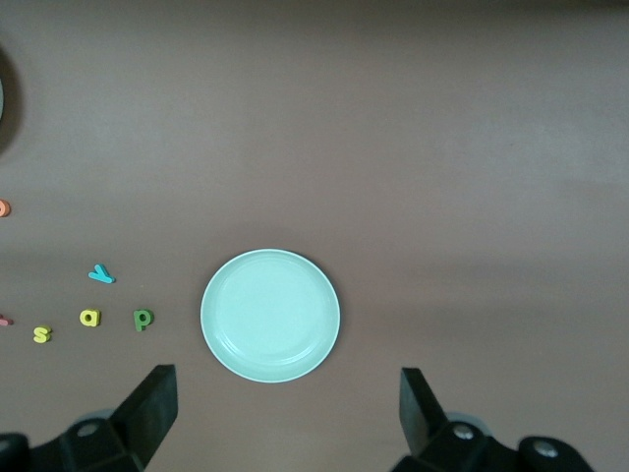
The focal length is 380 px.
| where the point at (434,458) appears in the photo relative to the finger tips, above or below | below |
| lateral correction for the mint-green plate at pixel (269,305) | left |
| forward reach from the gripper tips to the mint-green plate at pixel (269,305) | 38.9 cm |
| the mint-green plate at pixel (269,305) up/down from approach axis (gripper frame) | down by 8.5 cm |
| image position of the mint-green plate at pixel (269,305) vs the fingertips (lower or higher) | higher |
